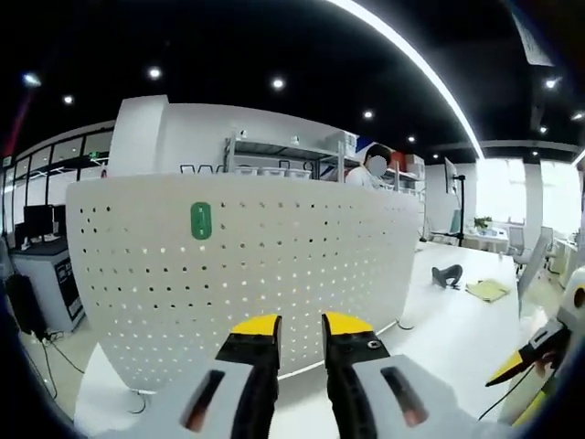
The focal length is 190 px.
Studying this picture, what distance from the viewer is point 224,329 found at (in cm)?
23.4

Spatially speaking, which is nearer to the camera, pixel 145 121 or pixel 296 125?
pixel 145 121

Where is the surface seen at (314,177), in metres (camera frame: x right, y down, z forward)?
(0.287, -0.757, 3.101)

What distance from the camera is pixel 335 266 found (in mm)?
316

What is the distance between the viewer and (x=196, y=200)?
0.671ft

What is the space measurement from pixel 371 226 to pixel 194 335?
13.90 inches

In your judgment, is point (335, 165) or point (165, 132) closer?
point (165, 132)

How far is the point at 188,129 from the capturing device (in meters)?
2.095

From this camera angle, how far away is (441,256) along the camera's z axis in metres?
1.116

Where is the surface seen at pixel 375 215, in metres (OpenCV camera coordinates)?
(0.150, -0.017, 0.352)

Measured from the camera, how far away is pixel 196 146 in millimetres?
2192

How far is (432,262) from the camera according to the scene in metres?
0.998

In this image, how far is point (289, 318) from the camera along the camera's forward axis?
0.284 metres

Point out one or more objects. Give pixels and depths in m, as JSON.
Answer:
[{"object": "green hook", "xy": [200, 220], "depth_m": 0.209}, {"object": "white perforated mounting plate", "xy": [302, 247], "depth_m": 0.280}]

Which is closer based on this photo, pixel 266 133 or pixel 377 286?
pixel 377 286

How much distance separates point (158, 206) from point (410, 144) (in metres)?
5.391

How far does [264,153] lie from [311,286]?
2469 millimetres

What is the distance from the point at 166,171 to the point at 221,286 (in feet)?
8.303
